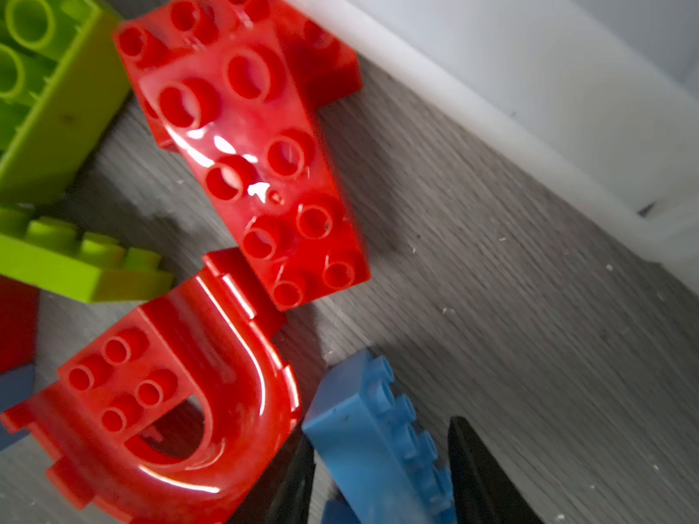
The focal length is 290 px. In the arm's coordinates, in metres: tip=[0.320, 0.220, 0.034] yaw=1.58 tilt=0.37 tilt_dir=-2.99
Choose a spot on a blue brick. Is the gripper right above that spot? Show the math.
Blue brick: at (377, 457)
Going straight down, the gripper lands at: (381, 432)
Offset right in the picture ~ -0.001 m
Offset up in the picture ~ -0.001 m
Picture right, in the arm's axes = (cos(yaw), sin(yaw)) = (cos(1.58), sin(1.58)) = (-0.009, 1.000)
Picture up, in the arm's axes = (-sin(yaw), cos(yaw)) = (-1.000, -0.009)
Move = offset right * picture right + offset up * picture up = -0.001 * (-0.009, 1.000) + (-0.001) * (-1.000, -0.009) = (0.001, -0.001) m
Target = tip + move = (0.320, 0.220) + (0.001, -0.001) = (0.321, 0.219) m
Distance to move = sqrt(0.001**2 + (-0.001)**2) = 0.001 m
Lined up (within 0.02 m)? 0.001 < 0.02, so yes
